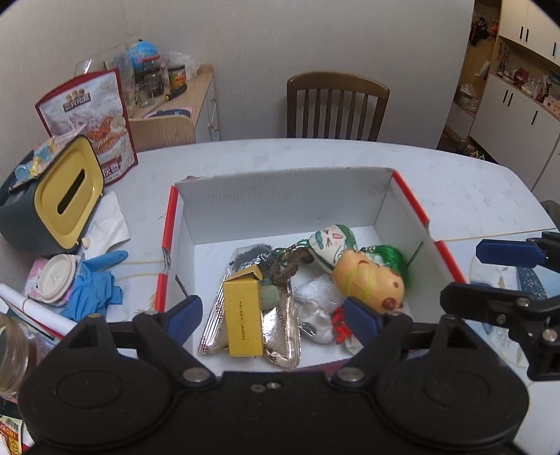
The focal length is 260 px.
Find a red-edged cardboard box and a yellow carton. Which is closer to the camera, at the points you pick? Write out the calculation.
Red-edged cardboard box: at (287, 196), depth ~ 31.8 cm
Yellow carton: at (242, 316), depth ~ 21.4 cm
Compare the depths: 21.4 < 31.8
Closer to the camera: yellow carton
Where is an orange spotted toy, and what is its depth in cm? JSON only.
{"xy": [371, 283], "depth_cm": 21.7}
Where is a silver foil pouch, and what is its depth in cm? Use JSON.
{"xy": [280, 336], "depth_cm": 25.2}
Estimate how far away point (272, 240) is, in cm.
36.3
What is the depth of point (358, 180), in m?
0.314
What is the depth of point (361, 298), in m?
0.222
